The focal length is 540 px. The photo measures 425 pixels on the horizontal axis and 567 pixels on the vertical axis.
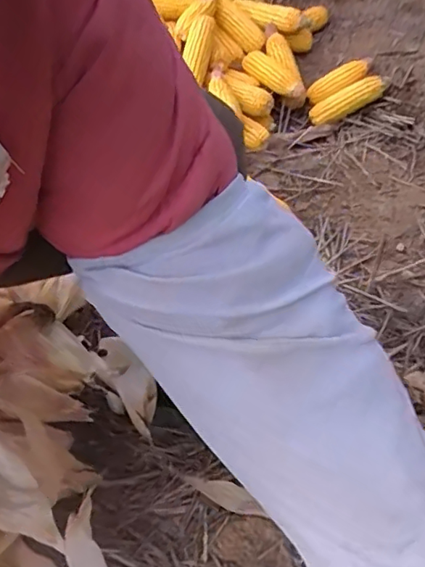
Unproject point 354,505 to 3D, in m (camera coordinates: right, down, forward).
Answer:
(0.085, 0.132, 0.326)

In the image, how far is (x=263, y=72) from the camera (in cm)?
113.0

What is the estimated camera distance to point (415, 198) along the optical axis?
98.5 centimetres

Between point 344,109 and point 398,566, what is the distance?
94.9cm

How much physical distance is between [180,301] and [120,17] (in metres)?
0.133

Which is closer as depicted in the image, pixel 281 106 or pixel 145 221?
pixel 145 221

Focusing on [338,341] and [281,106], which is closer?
[338,341]

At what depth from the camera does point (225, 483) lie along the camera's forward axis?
65.7cm

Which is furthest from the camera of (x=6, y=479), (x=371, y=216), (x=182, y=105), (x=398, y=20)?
(x=398, y=20)

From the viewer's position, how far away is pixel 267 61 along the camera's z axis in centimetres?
113.2

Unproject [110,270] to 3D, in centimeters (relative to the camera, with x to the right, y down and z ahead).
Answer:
(-5.3, -0.7, 28.1)

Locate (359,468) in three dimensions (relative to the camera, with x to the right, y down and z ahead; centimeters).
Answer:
(8.6, 10.8, 32.0)

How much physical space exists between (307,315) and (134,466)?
1.541ft

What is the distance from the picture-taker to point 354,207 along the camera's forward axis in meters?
0.974

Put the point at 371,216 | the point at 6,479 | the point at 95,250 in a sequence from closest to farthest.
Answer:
the point at 95,250
the point at 6,479
the point at 371,216

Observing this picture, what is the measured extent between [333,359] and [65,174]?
0.591 feet

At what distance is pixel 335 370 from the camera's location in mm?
313

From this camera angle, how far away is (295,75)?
1.114m

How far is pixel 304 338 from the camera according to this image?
30.4 cm

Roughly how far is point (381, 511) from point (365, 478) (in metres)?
0.023

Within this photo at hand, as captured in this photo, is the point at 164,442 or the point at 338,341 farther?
the point at 164,442

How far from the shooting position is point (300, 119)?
1.151 metres

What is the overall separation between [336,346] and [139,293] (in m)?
0.119
